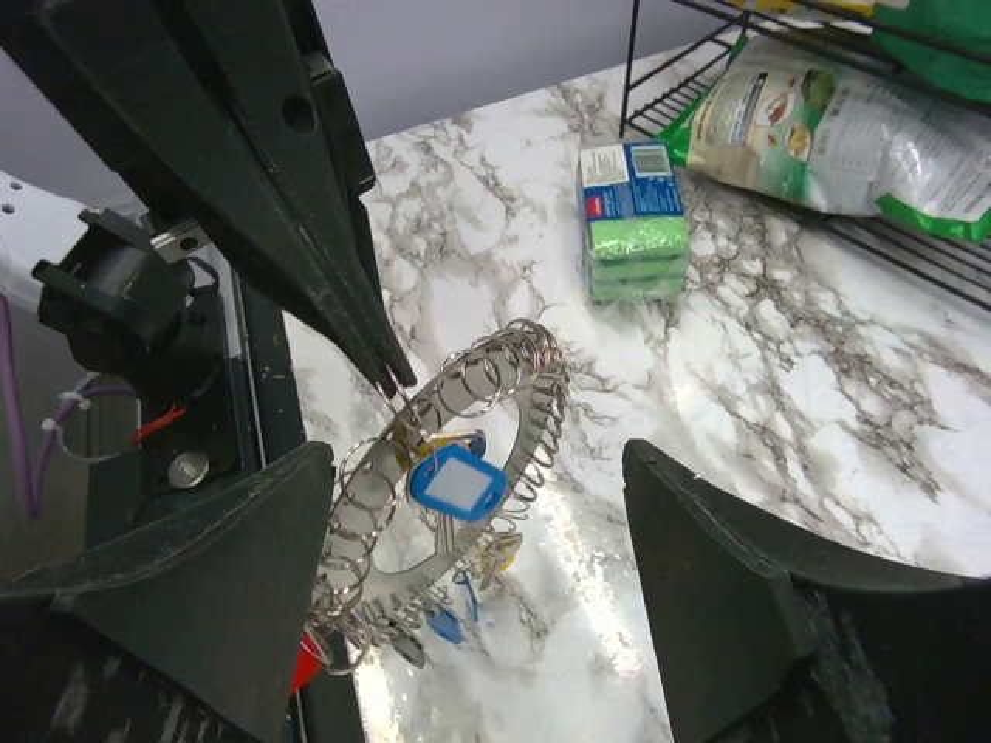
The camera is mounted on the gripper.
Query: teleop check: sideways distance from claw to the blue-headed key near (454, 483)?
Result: Left: 0.3 inches.
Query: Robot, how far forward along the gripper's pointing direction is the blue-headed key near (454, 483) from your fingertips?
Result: Approx. 0.8 inches.
